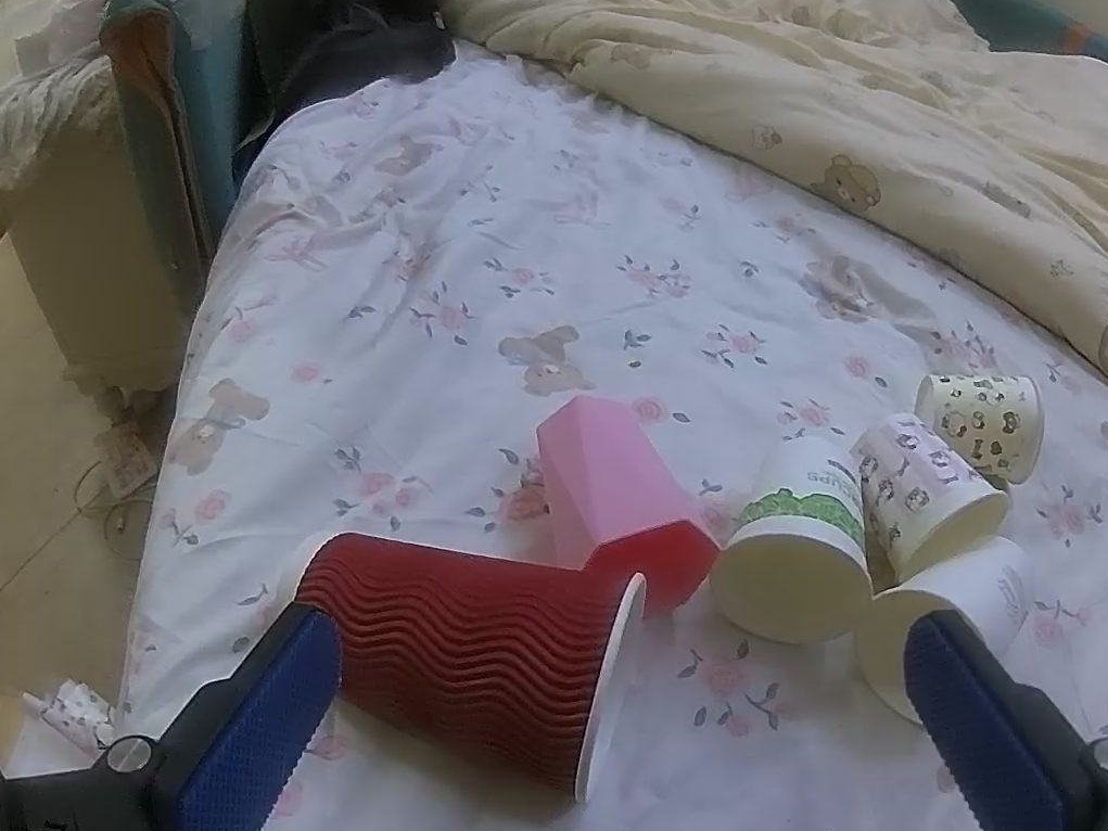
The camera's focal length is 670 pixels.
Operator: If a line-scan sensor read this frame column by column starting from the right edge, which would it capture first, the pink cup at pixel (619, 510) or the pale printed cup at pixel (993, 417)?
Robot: The pale printed cup
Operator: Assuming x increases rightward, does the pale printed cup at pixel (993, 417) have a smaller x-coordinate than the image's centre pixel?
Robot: No
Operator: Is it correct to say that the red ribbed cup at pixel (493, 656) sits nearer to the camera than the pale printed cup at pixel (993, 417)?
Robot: Yes
